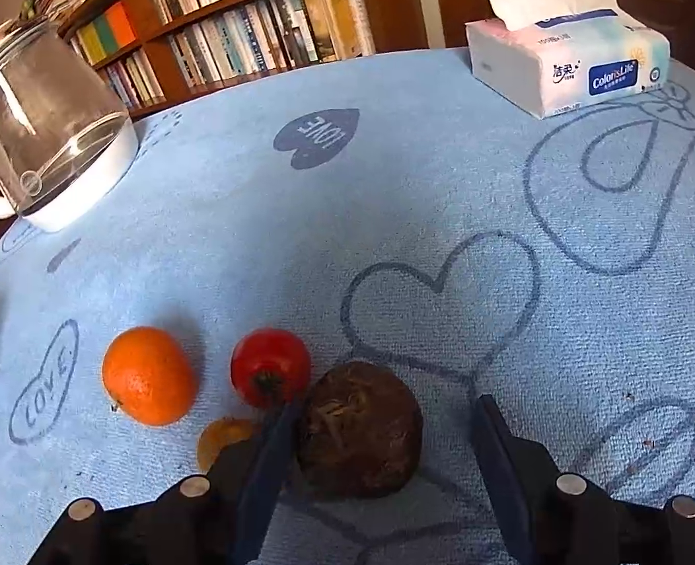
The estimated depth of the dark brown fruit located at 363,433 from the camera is 106 mm.
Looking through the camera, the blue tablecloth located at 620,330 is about 118 mm away.
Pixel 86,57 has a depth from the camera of 1335 mm.
